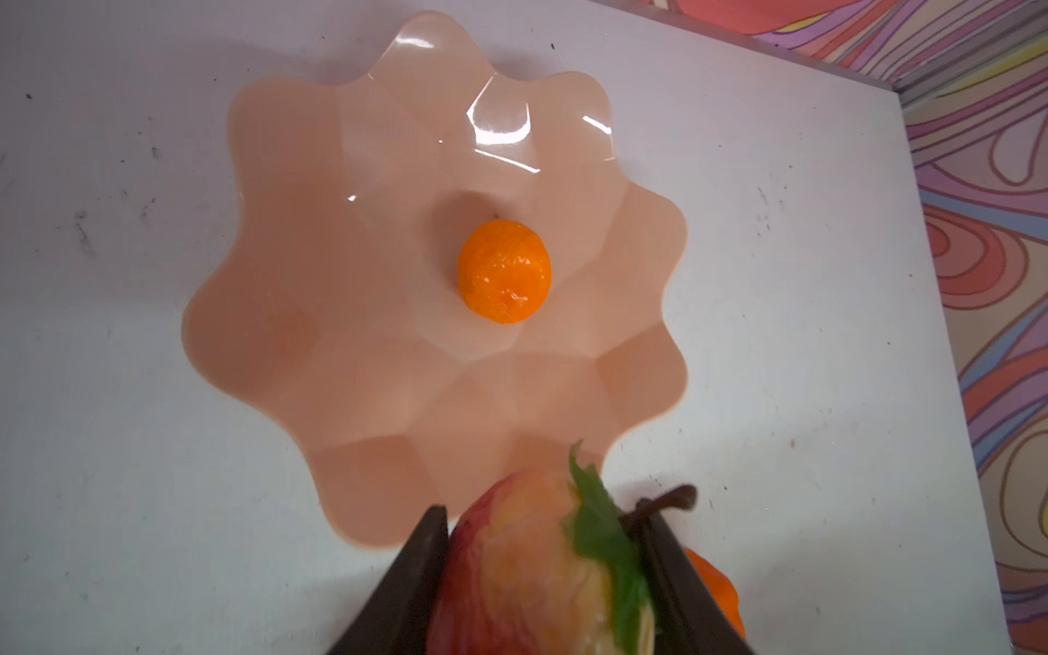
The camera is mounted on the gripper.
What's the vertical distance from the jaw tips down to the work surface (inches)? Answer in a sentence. To bring its tips level with the work surface, the hand must descend 5.8 inches.
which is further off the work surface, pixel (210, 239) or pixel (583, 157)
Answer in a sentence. The one that's higher is pixel (583, 157).
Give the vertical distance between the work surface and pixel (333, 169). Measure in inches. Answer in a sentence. Measured up from the work surface, pixel (333, 169) is at 1.6 inches.
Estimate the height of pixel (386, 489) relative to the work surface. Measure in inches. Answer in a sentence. Relative to the work surface, the height of pixel (386, 489) is 2.2 inches.
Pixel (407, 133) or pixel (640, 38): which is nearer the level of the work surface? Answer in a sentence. Of pixel (407, 133) and pixel (640, 38), pixel (640, 38) is lower.
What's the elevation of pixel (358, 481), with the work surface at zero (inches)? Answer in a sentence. Pixel (358, 481) is 2.2 inches above the work surface.
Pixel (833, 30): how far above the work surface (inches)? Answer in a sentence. Measured up from the work surface, pixel (833, 30) is at 0.6 inches.
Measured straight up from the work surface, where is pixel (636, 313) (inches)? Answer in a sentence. Pixel (636, 313) is 1.7 inches above the work surface.
